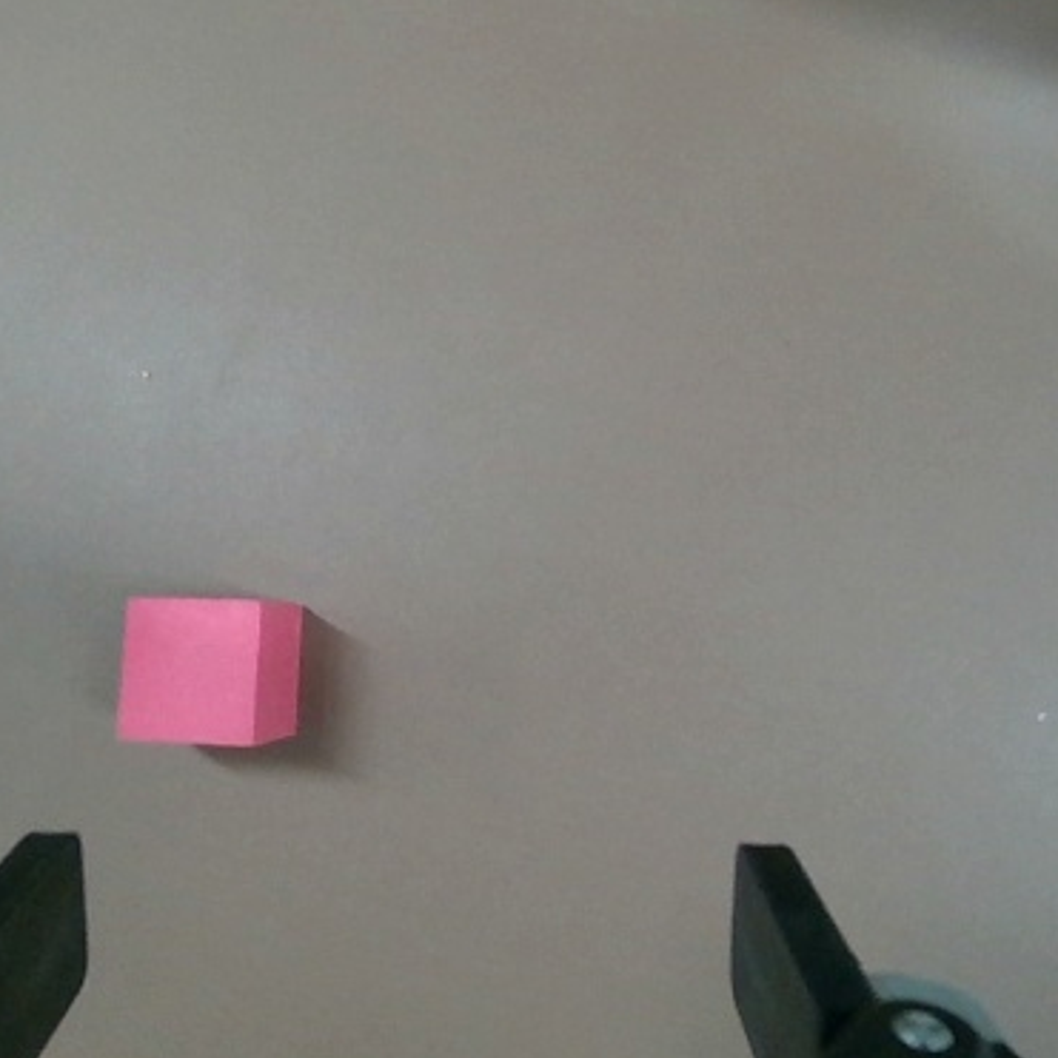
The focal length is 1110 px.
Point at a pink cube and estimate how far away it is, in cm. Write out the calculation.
Pixel: (206, 660)
Edges: (124, 665), (297, 677)
Size in the image = sqrt((297 - 124)^2 + (677 - 665)^2) = 173 px
Physical size ≈ 7.3 cm
Depth = focal length * physical size / size in the image = 1110 * 7.3 / 173 = 46.8 cm
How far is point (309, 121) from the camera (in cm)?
54.5
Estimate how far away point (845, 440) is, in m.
0.486
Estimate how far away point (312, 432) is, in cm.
52.2
